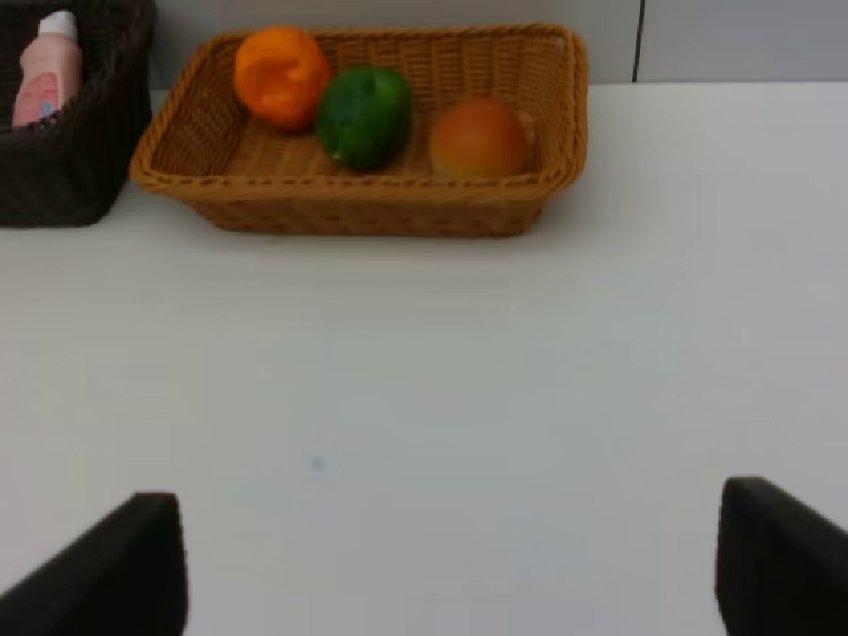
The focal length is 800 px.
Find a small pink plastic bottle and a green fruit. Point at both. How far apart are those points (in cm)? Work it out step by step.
Small pink plastic bottle: at (51, 60), depth ≈ 60.1 cm
Green fruit: at (363, 122), depth ≈ 54.6 cm
Gap in the image plane ≈ 24.4 cm
Depth gap = 60.1 - 54.6 = 5.5 cm
Total distance = sqrt(gap in the image plane^2 + depth gap^2) = sqrt(24.4^2 + 5.5^2) = 25.0 cm
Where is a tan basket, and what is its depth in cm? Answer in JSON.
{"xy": [284, 192], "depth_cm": 49.1}
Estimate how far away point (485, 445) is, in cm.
43.2
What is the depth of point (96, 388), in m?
0.49
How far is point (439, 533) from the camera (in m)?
0.40
